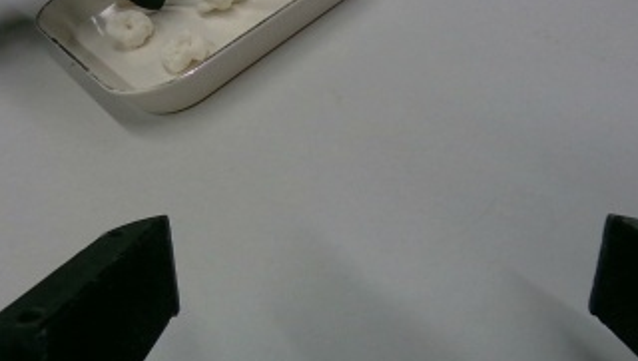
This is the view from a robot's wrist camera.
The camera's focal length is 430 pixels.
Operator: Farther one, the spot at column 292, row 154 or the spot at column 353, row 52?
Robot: the spot at column 353, row 52
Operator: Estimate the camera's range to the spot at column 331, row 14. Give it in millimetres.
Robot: 221 mm
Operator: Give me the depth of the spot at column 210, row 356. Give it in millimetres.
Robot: 120 mm
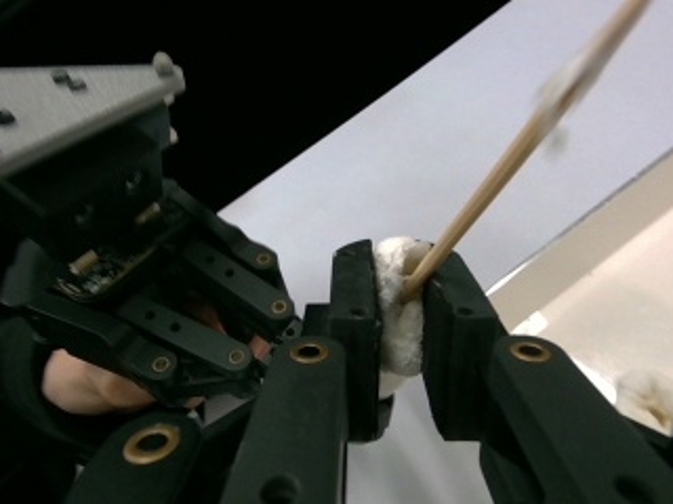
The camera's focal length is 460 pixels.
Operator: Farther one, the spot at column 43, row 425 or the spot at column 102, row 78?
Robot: the spot at column 43, row 425
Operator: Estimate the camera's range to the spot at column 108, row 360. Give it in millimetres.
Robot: 146 mm
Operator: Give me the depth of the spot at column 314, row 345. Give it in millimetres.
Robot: 73 mm
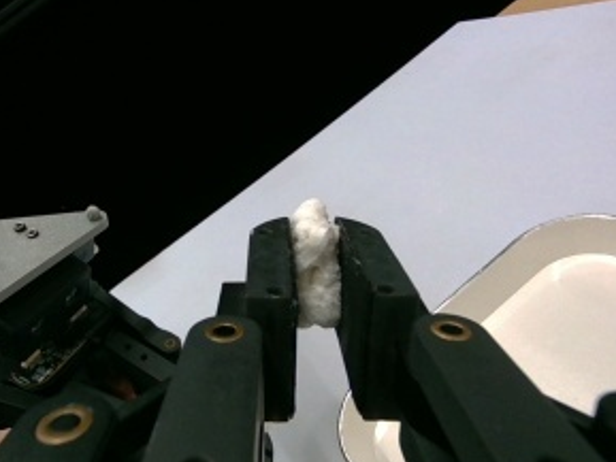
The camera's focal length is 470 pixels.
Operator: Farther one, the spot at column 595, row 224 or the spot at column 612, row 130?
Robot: the spot at column 612, row 130
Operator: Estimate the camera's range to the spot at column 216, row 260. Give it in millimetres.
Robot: 412 mm
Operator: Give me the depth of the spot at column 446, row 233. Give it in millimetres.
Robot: 281 mm
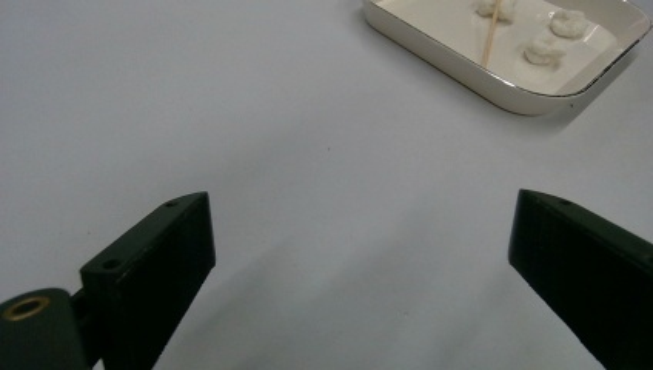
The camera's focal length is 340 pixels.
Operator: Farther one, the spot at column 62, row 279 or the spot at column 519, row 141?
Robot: the spot at column 519, row 141
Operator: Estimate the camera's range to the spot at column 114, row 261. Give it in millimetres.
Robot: 60 mm
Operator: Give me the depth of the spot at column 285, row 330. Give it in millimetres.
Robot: 111 mm
